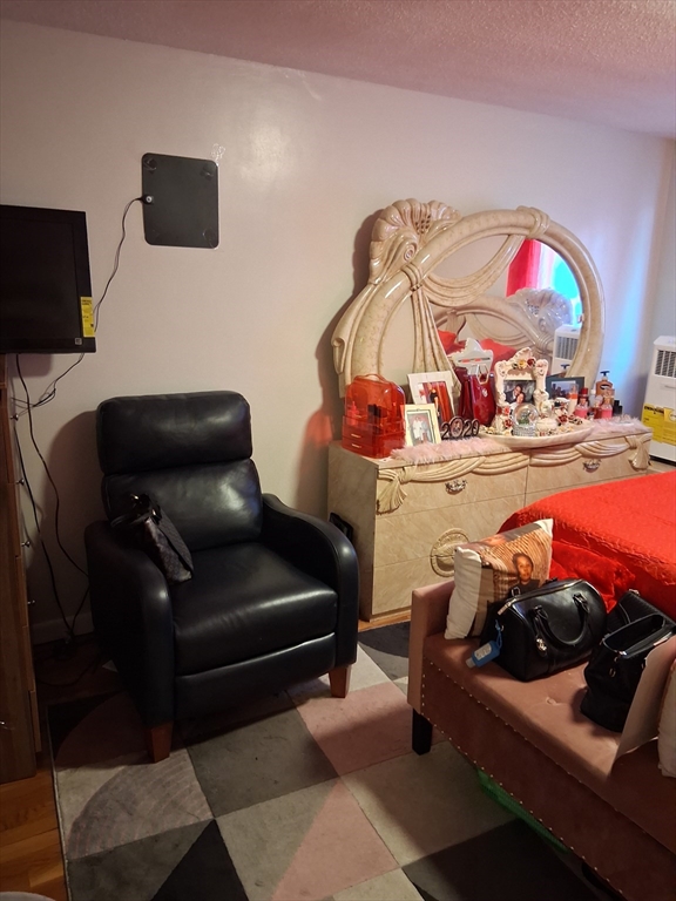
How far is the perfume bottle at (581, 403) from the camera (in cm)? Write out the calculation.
Edge pixels: (585, 387), (580, 418)
Real span ≈ 17.3 cm
Span in the image = √((585 - 580)² + (418 - 387)²) = 31 px
Focal length ≈ 680 px
Distance from the camera = focal length × real span / span in the image = 680 × 17.3 / 31 = 379.5 cm
